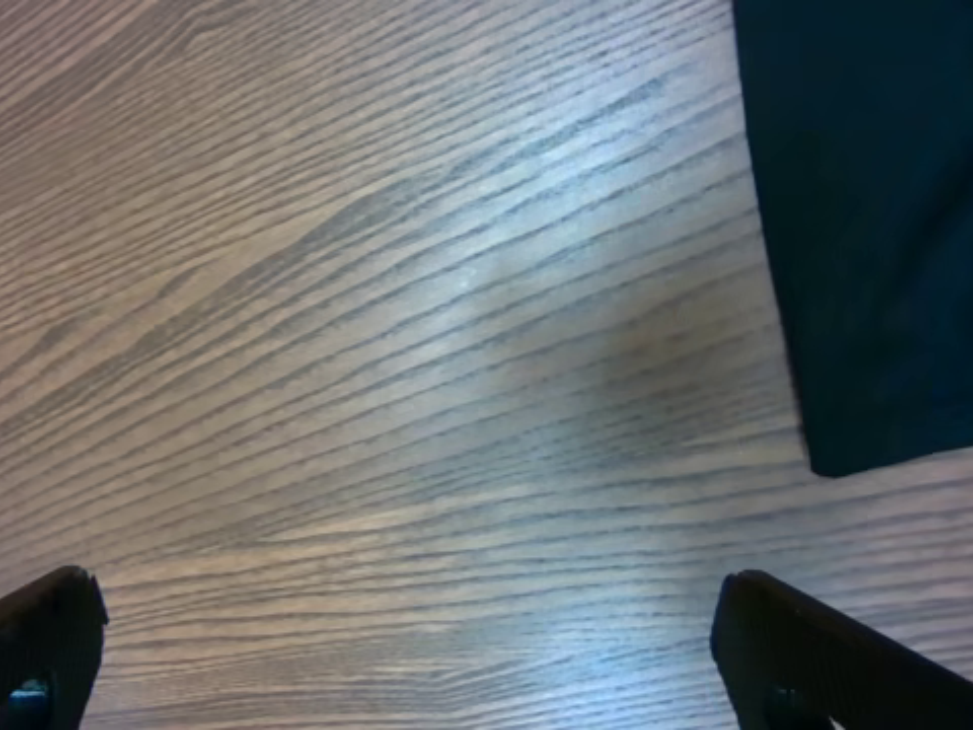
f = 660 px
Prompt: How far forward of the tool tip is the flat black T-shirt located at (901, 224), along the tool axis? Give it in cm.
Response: Still 12.4 centimeters.

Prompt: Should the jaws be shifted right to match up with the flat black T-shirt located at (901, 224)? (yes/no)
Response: Yes.

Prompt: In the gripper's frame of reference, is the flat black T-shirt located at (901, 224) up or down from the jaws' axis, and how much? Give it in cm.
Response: Offset is 2.8 centimeters up.

